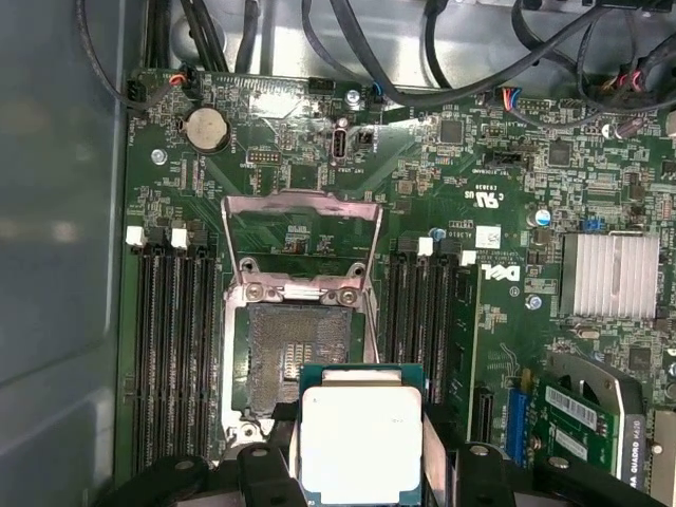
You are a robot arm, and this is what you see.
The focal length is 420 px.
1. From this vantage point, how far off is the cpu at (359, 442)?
The cpu at (359, 442) has a depth from the camera of 14.1 cm.
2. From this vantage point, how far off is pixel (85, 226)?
Pixel (85, 226) has a depth from the camera of 17.9 cm.
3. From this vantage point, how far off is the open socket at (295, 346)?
The open socket at (295, 346) has a depth from the camera of 21.1 cm.
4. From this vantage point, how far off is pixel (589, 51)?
Pixel (589, 51) has a depth from the camera of 22.4 cm.
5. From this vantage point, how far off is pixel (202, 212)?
Pixel (202, 212) has a depth from the camera of 21.0 cm.
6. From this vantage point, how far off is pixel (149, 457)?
Pixel (149, 457) has a depth from the camera of 21.1 cm.
